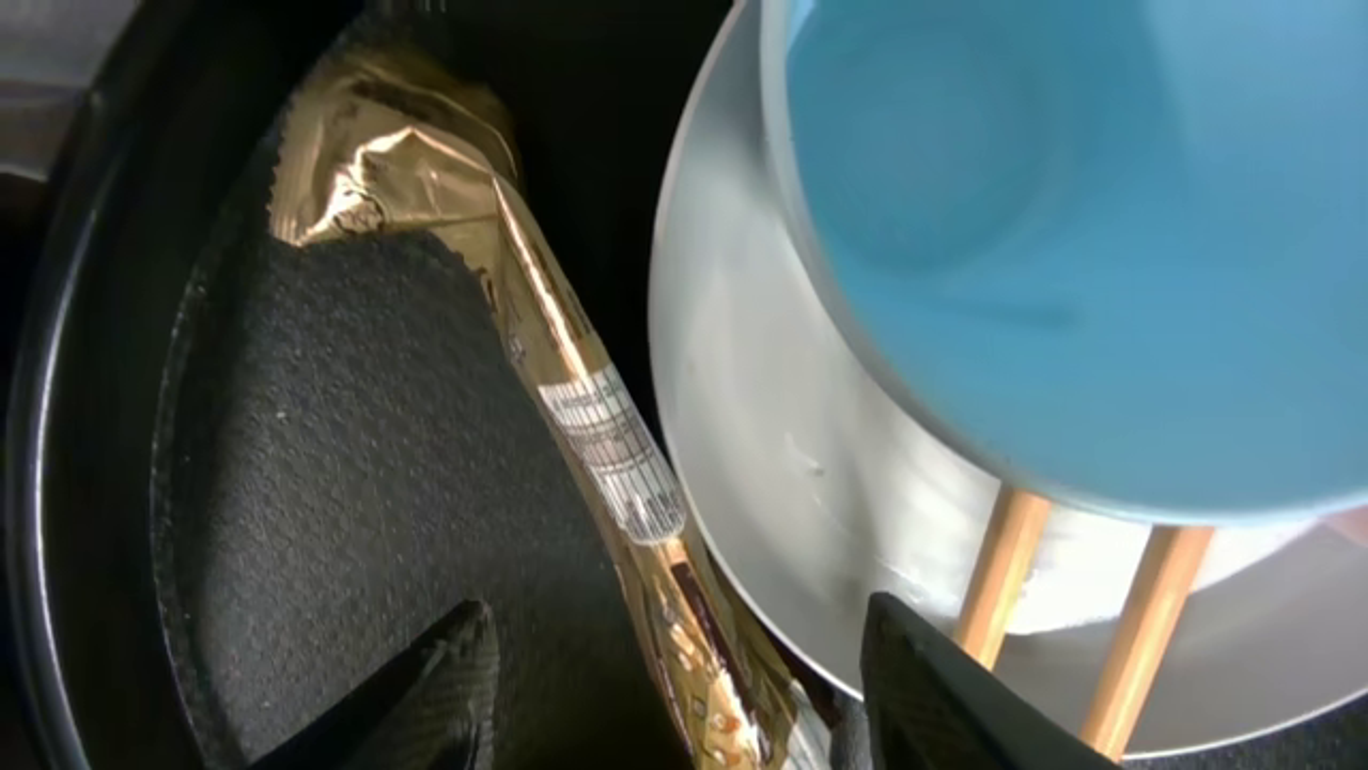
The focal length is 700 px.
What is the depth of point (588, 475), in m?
0.127
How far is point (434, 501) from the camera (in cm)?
15.0
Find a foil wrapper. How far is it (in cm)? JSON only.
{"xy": [396, 146], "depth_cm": 11.8}
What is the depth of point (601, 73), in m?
0.131
